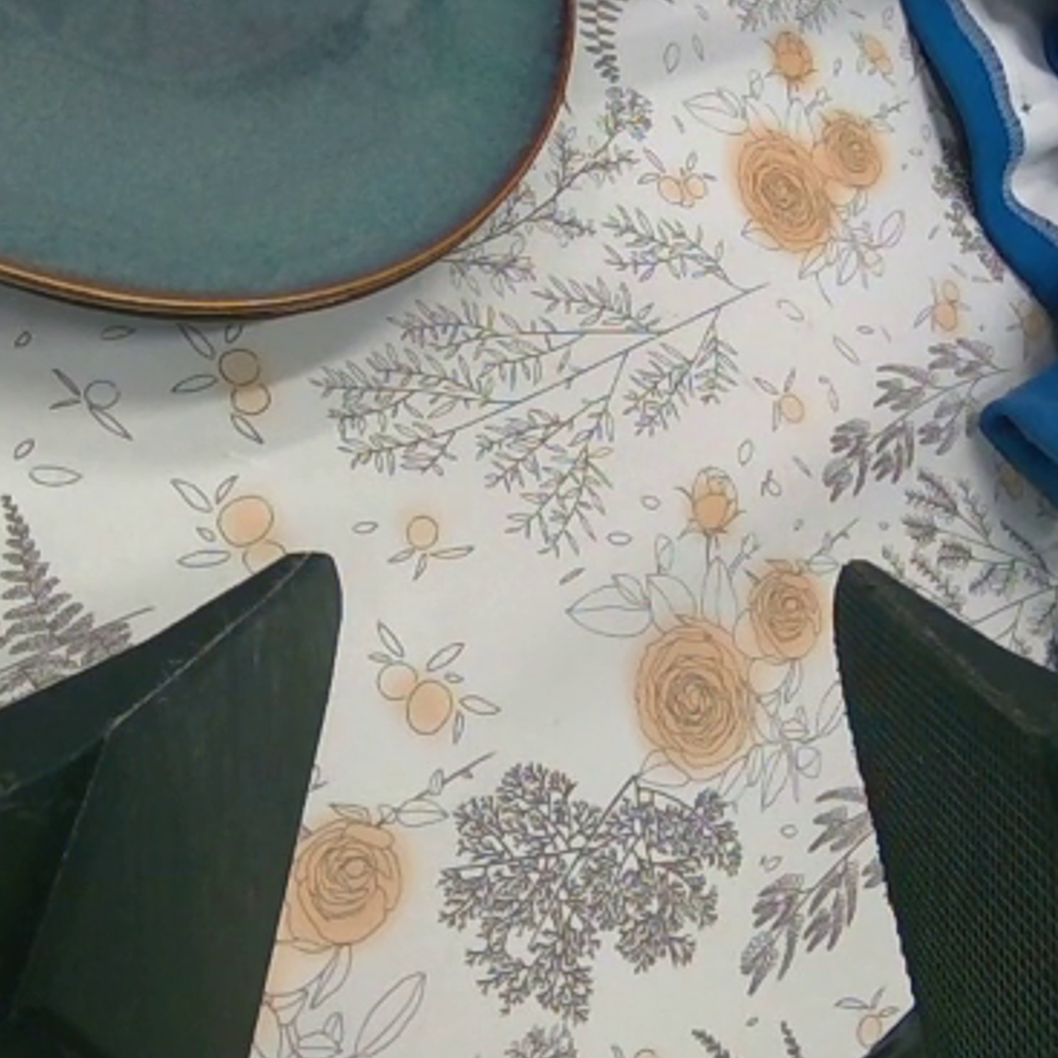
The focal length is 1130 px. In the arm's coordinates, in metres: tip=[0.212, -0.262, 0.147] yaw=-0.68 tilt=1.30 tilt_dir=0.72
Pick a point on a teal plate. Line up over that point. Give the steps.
Teal plate: at (139, 27)
Spot straight below the gripper: (276, 704)
Gap right in the image ≈ -0.055 m
Gap up in the image ≈ 0.143 m
Image right, in the arm's axes = (cos(yaw), sin(yaw)) = (cos(-0.68), sin(-0.68)) = (0.778, -0.629)
Image up, in the arm's axes = (-sin(yaw), cos(yaw)) = (0.629, 0.778)
Move = gap right · image right + gap up · image up = -0.055 · (0.778, -0.629) + 0.143 · (0.629, 0.778) = (0.047, 0.146) m
Target = tip + move = (0.212, -0.262) + (0.047, 0.146) = (0.259, -0.116) m
Distance to move = √(0.047² + 0.146²) = 0.153 m
Already lined up (within 0.02 m)? 0.153 ≥ 0.02, so no
